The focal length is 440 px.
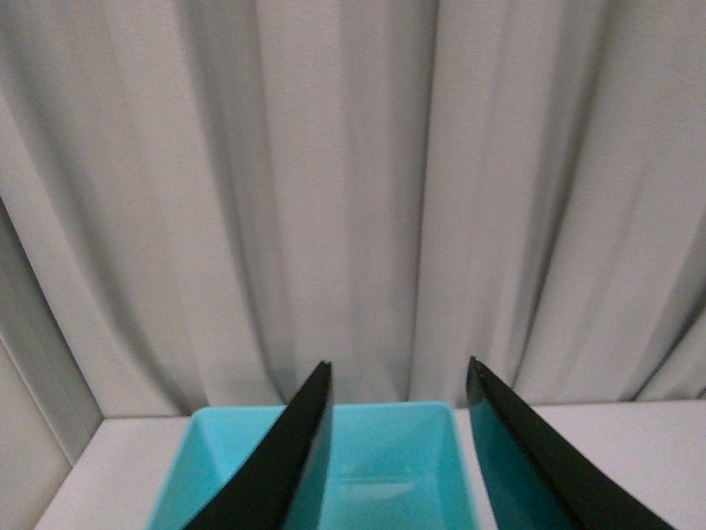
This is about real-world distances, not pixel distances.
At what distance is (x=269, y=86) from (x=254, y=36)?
0.142 ft

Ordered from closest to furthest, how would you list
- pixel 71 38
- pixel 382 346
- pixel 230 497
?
pixel 230 497, pixel 71 38, pixel 382 346

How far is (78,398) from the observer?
1.481 feet

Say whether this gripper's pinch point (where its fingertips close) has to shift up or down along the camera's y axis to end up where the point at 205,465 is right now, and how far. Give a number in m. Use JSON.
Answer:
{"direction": "down", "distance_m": 0.145}

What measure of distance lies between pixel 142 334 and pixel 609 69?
18.00 inches

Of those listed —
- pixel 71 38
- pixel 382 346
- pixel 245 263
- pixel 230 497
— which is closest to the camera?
pixel 230 497

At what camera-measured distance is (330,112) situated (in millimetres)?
300

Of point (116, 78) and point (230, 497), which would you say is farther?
point (116, 78)

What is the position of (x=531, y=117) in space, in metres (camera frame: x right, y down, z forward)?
(0.126, -0.108, 0.309)

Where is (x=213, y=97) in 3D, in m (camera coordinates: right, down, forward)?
(-0.100, -0.125, 0.316)

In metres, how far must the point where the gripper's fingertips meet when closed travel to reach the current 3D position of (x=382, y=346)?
0.343

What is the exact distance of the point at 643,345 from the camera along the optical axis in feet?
1.450

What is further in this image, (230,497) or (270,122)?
(270,122)

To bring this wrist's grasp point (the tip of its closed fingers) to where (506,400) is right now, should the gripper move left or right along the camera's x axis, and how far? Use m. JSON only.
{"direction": "right", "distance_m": 0.020}

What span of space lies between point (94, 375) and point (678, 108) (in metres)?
0.567

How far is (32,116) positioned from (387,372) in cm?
37.7

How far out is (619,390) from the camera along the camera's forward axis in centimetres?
49.1

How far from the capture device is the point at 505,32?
0.931 feet

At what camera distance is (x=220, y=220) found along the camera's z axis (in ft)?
1.112

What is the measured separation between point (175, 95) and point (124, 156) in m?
0.074

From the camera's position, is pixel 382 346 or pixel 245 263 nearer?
pixel 245 263

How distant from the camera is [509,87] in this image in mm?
301

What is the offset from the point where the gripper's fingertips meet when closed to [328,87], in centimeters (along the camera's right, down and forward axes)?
(-2.5, -14.4, 19.1)

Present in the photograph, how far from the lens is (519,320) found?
426mm

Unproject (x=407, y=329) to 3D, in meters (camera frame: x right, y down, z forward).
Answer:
(0.054, 0.057, 0.433)

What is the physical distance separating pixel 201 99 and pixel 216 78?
25 mm

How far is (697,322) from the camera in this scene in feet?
1.428
